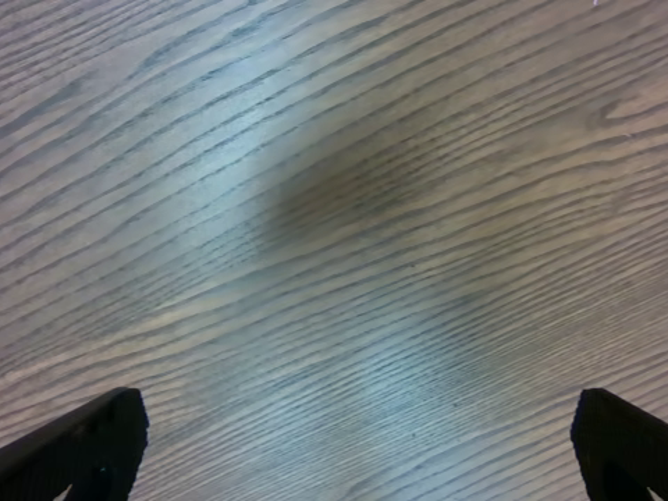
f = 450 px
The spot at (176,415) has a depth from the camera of 28 cm.
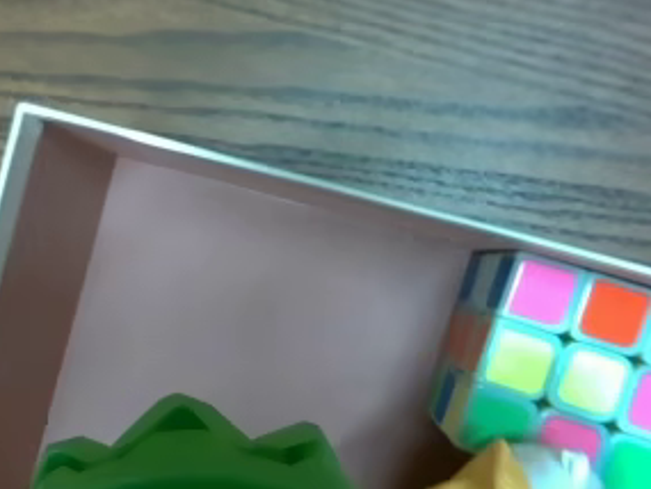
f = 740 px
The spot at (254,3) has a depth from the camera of 27 cm.
